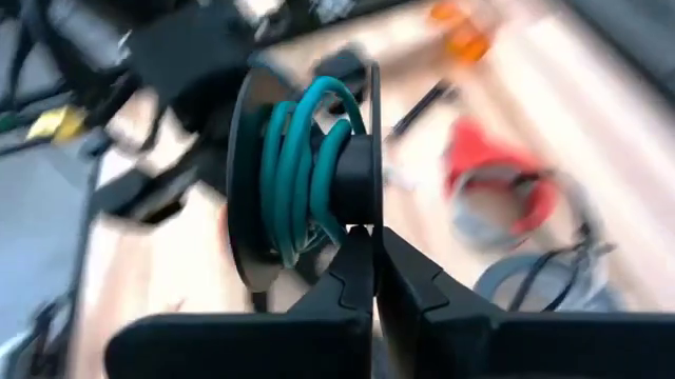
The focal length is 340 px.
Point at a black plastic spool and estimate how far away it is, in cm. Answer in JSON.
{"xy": [245, 221], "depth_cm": 10.1}
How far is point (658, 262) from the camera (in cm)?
31.7
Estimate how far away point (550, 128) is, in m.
0.406
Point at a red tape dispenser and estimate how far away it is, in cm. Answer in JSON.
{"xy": [486, 164], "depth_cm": 34.3}
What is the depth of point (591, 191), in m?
0.361
